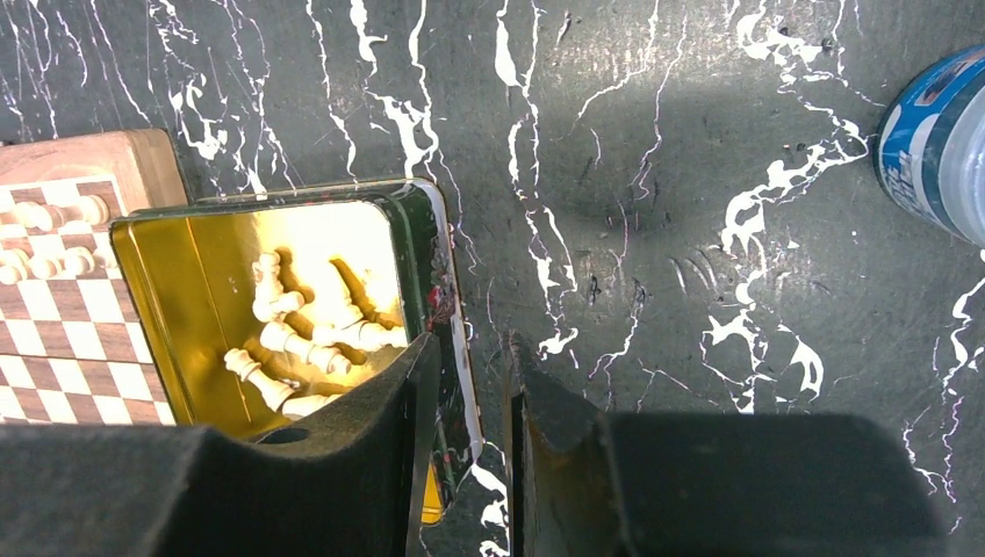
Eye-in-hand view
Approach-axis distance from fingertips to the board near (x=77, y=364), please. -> 10.4 cm from the fingertips.
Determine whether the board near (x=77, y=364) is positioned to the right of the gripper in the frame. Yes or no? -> no
